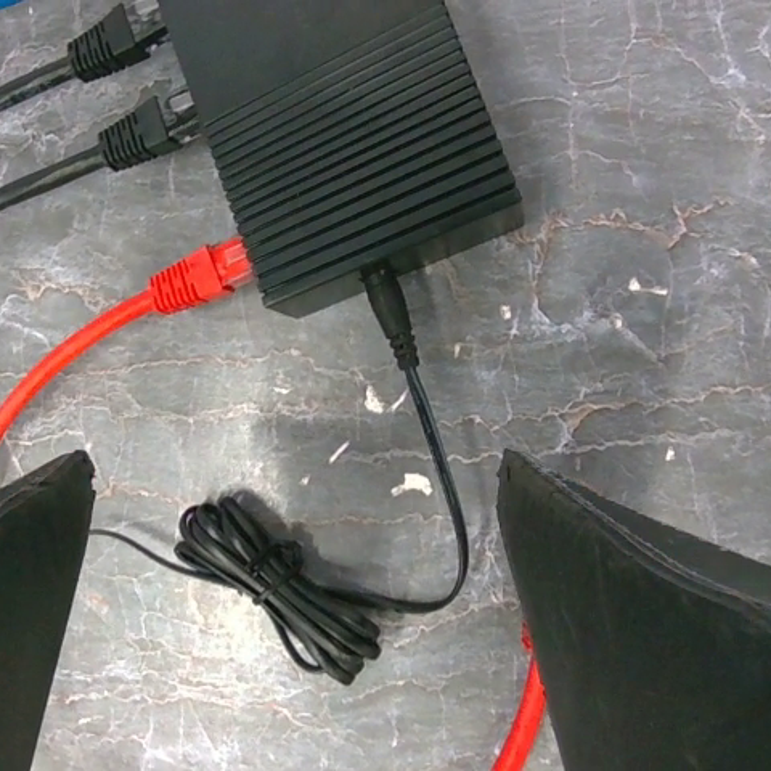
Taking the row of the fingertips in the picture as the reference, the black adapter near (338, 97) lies above it.
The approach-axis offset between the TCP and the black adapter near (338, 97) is 7.6 centimetres.
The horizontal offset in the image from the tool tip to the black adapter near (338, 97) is 1.0 centimetres to the right.
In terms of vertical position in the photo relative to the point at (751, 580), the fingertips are further up.
